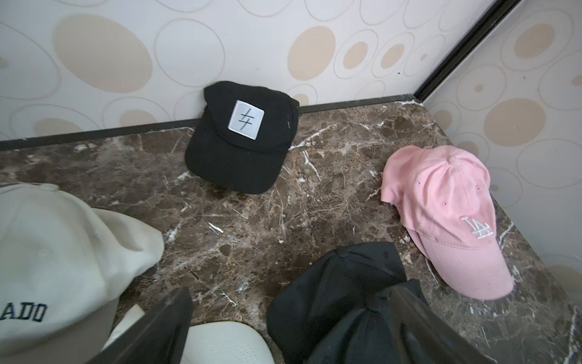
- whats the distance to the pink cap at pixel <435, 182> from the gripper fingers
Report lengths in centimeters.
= 37.2
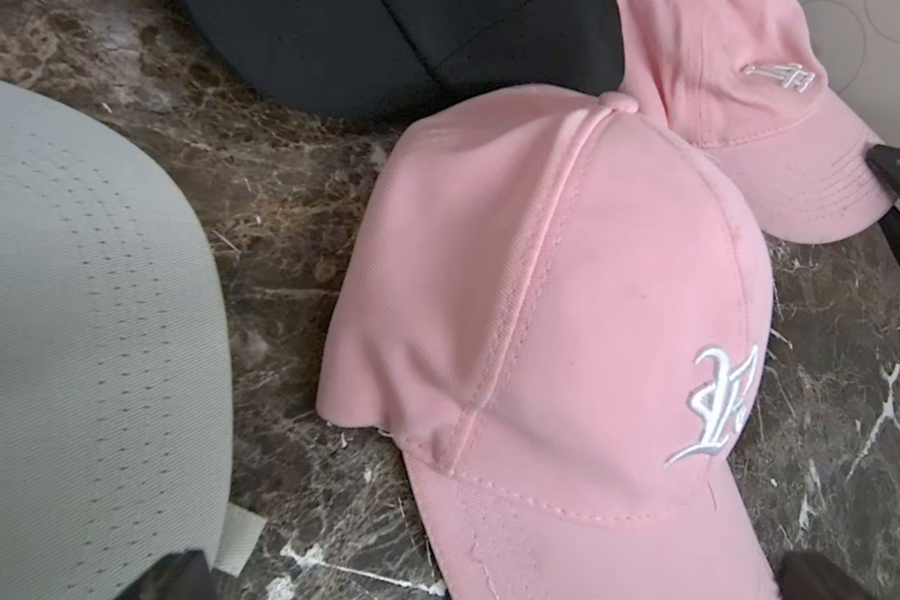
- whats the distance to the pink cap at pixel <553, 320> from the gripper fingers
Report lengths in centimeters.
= 8.4
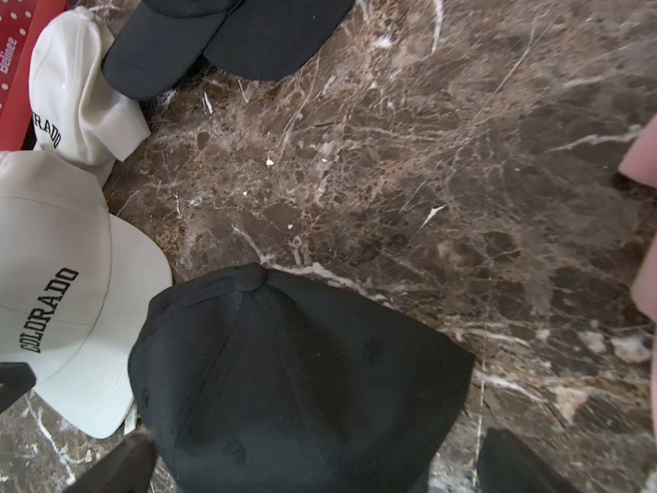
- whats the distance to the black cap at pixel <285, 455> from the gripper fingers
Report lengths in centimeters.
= 4.0
